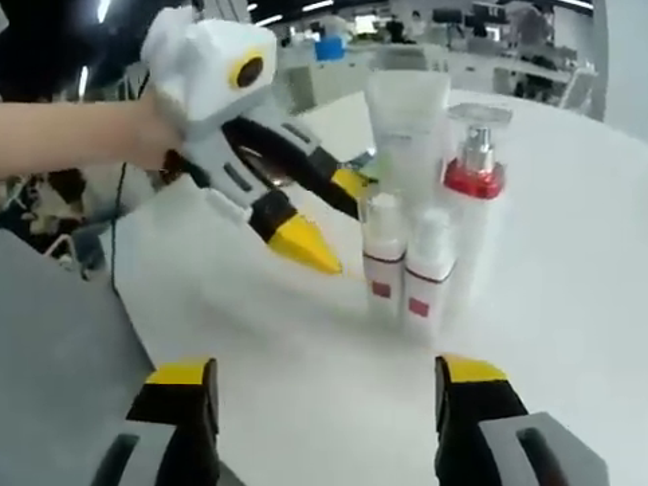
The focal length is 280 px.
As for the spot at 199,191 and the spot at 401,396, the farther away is the spot at 199,191.
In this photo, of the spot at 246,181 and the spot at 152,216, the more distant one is the spot at 152,216.
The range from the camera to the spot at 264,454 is 16cm.
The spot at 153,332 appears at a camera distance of 27cm.
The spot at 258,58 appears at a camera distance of 14cm.
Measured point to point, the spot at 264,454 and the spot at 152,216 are 49cm apart.
